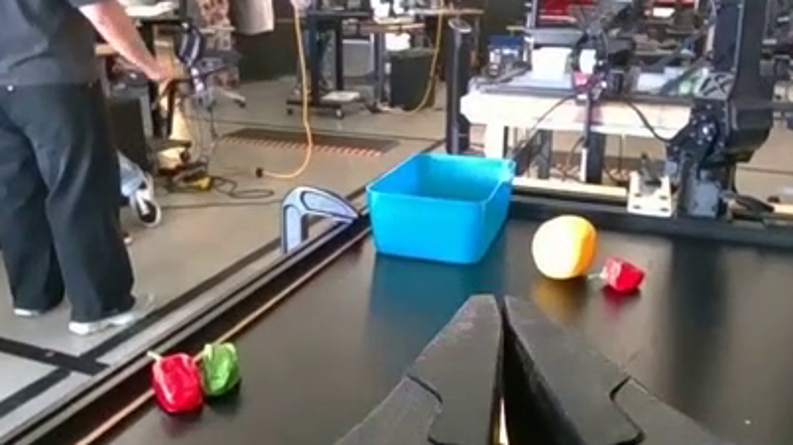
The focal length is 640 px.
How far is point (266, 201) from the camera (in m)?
3.39
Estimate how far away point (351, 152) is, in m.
4.11
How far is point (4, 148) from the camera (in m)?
1.92
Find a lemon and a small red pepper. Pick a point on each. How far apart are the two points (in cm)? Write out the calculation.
Lemon: pixel (563, 249), depth ≈ 56.4 cm
Small red pepper: pixel (624, 274), depth ≈ 55.5 cm
Offset across the image ≈ 5.6 cm
Depth offset = 56.4 − 55.5 = 0.9 cm
Total distance = √(offset across the image² + depth offset²) = √(5.6² + 0.9²) = 5.7 cm
